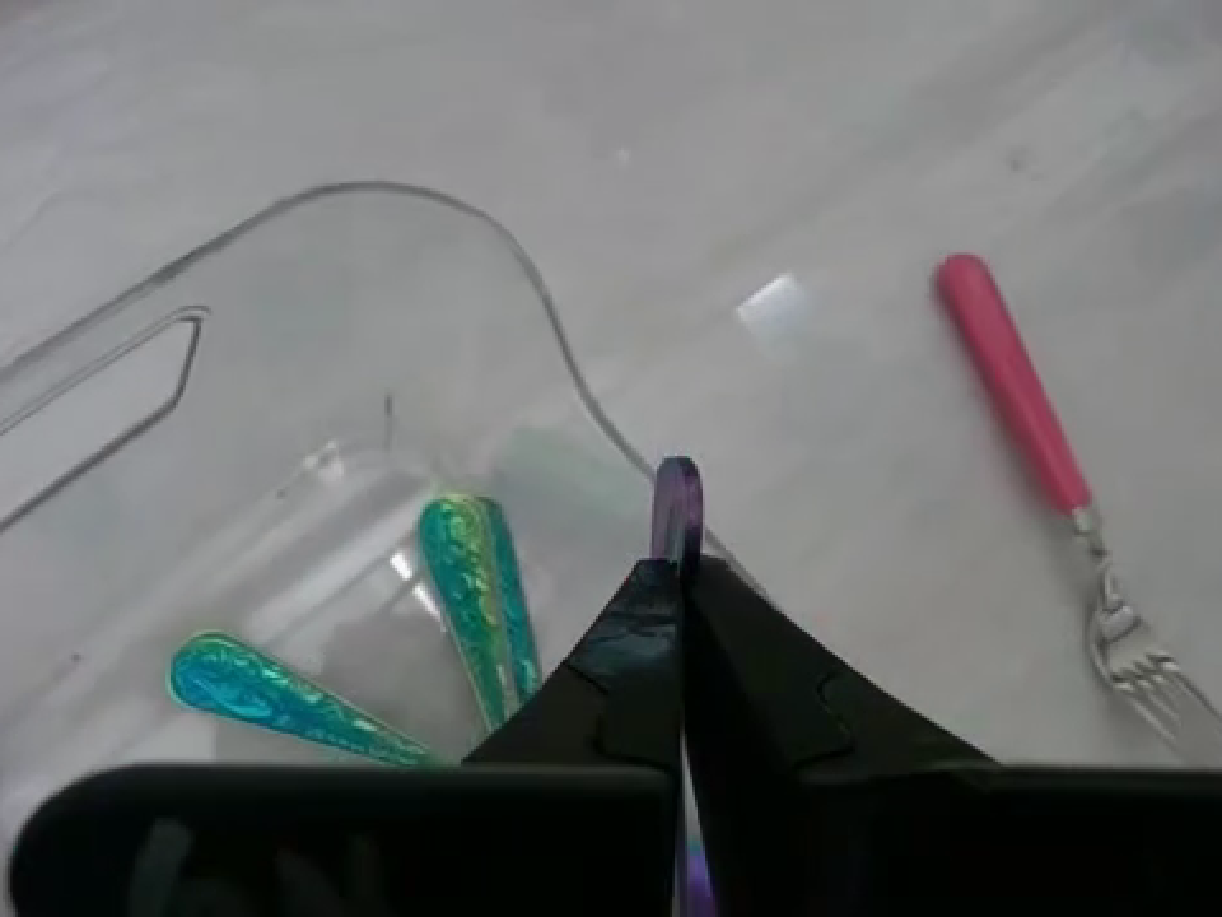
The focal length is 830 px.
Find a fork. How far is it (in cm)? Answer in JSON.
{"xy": [1134, 663], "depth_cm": 27.7}
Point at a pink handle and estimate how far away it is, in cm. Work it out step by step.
Pixel: (966, 281)
Opposite edges: (953, 259), (1077, 507)
Span in pixels = sqrt((1077 - 953)^2 + (507 - 259)^2) = 277 px
Actual span ≈ 9.5 cm
Depth = focal length * actual span / span in pixels = 830 * 9.5 / 277 = 28.5 cm
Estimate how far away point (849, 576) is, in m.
0.259
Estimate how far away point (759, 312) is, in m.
0.272
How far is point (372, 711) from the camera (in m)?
0.212
